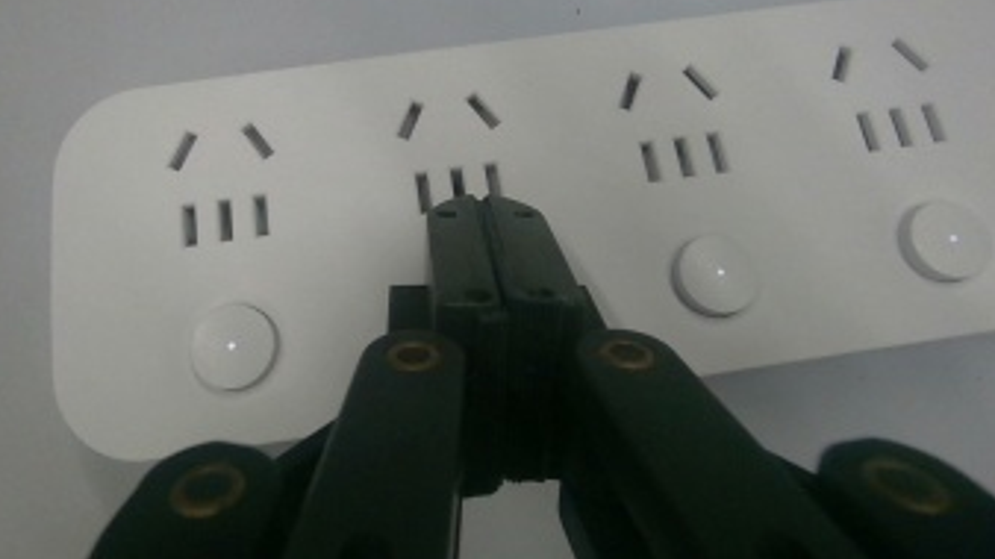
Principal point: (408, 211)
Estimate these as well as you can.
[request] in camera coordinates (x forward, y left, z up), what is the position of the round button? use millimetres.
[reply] (107, 29, -23)
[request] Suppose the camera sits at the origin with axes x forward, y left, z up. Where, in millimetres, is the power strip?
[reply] (119, 14, 12)
